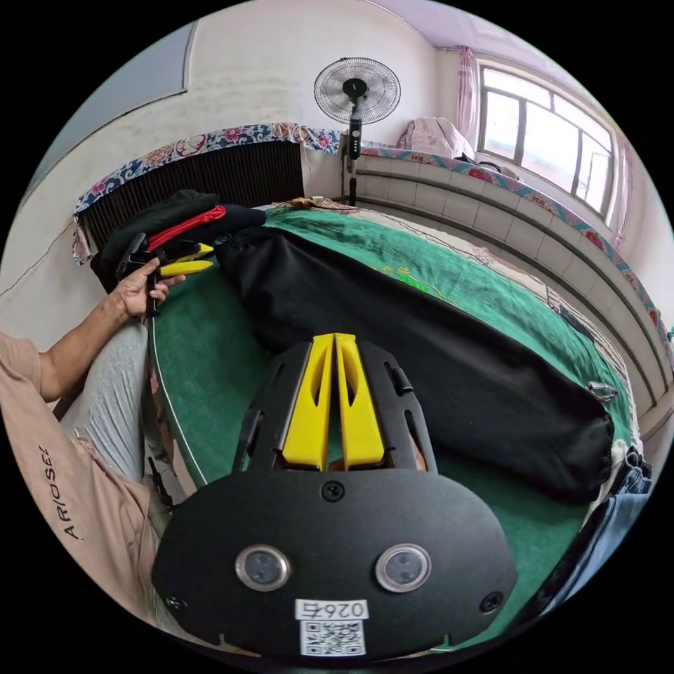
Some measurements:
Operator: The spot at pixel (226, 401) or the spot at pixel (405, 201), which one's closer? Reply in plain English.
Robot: Going with the spot at pixel (226, 401).
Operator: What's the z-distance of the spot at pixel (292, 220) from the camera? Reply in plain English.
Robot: Depth: 28 inches.
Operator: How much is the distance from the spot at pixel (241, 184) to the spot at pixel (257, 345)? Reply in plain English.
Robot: Estimated: 43 inches.
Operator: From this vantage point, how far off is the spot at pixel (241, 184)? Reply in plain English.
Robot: About 32 inches from the camera.
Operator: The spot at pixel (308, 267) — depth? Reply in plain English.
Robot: About 16 inches from the camera.
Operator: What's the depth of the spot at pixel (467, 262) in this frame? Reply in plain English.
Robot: The camera is 18 inches from the spot at pixel (467, 262).
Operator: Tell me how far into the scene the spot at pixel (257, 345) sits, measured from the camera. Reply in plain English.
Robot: I'd estimate 11 inches.
